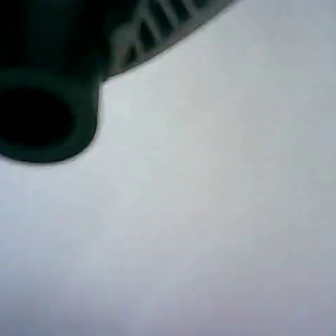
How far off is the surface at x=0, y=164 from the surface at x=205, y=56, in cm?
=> 14.1 cm
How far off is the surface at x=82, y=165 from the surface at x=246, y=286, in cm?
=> 14.7 cm
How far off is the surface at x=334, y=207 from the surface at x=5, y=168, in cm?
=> 21.1 cm
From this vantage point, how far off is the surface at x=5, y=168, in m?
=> 0.206 m
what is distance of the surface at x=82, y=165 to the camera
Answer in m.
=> 0.201 m
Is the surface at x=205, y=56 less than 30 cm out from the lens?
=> yes
